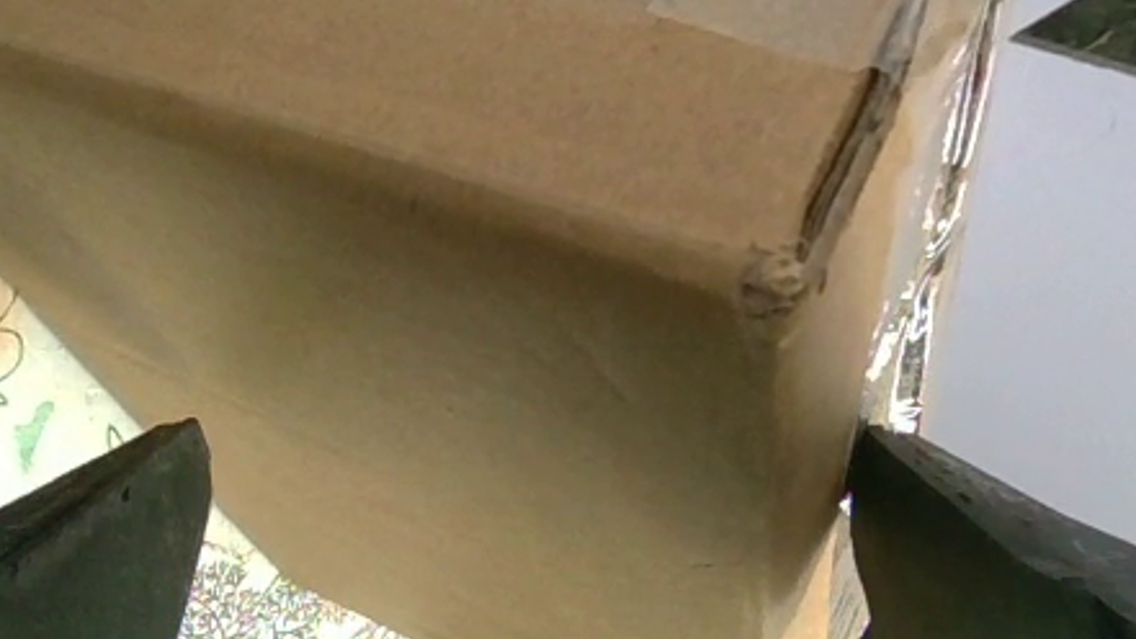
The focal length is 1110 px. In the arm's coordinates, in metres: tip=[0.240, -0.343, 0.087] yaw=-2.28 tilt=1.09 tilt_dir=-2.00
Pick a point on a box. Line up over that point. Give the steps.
Box: pixel (354, 27)
Going straight down, the gripper lands at: (529, 455)
Error right in the picture ≈ -0.021 m
Error up in the picture ≈ 0.065 m
Picture right, in the arm's axes = (cos(yaw), sin(yaw)) = (cos(-2.28), sin(-2.28)) = (-0.651, -0.759)
Picture up, in the arm's axes = (-sin(yaw), cos(yaw)) = (0.759, -0.651)
Move = error right · picture right + error up · picture up = -0.021 · (-0.651, -0.759) + 0.065 · (0.759, -0.651) = (0.063, -0.026) m
Goal = tip + move = (0.240, -0.343) + (0.063, -0.026) = (0.303, -0.369) m
Distance to move = √(0.063² + (-0.026)²) = 0.068 m
Lined up to begin with (within 0.02 m)? 0.068 ≥ 0.02, so no
